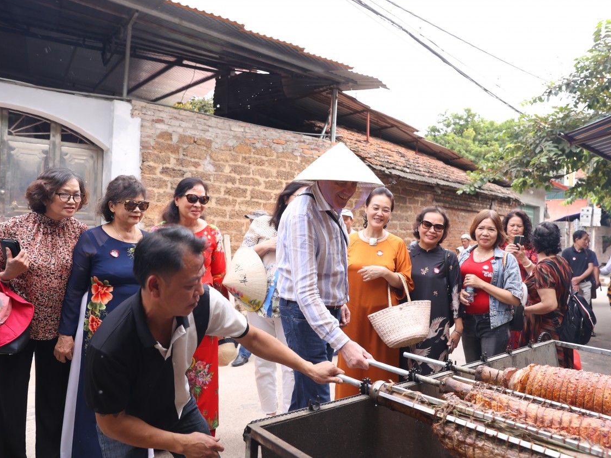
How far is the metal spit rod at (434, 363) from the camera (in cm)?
234.0
